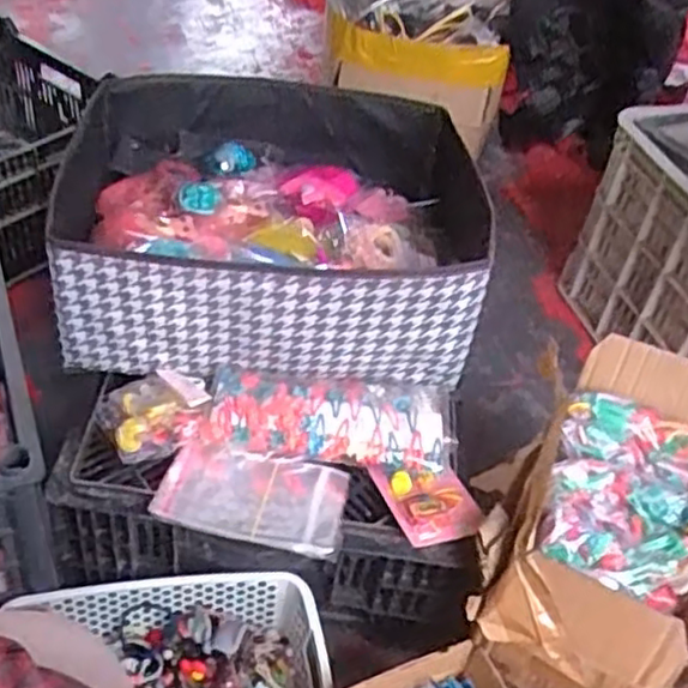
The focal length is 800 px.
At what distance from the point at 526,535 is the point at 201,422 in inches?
12.06

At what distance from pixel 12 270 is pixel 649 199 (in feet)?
2.94

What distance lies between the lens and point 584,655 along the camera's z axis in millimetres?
667

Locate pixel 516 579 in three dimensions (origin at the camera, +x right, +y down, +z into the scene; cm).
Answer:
(13.7, 18.9, 66.2)

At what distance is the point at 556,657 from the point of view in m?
0.68

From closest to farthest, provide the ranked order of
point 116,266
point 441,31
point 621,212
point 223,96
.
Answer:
point 116,266
point 223,96
point 621,212
point 441,31

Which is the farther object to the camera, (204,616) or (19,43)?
(19,43)

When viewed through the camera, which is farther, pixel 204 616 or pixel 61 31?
pixel 61 31

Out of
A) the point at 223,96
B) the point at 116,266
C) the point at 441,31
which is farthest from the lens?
the point at 441,31

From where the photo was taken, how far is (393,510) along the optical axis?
28.83 inches

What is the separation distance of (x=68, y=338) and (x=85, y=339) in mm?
19

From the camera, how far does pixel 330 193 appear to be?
2.987ft

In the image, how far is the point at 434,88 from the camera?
4.436 ft

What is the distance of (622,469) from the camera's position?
0.79 metres

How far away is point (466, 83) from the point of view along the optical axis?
1353 mm

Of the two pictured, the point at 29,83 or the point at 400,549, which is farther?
the point at 29,83

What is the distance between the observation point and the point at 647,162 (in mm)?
1070

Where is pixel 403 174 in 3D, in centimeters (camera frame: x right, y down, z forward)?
(7.2, -20.8, 99.0)

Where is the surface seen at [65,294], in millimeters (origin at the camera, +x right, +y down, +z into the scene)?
(-261, -47, 735)

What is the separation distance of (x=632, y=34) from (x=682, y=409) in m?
0.81

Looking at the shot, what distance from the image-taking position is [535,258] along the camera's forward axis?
136.9 centimetres

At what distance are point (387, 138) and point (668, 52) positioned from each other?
28.01 inches

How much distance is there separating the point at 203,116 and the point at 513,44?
1.987 ft
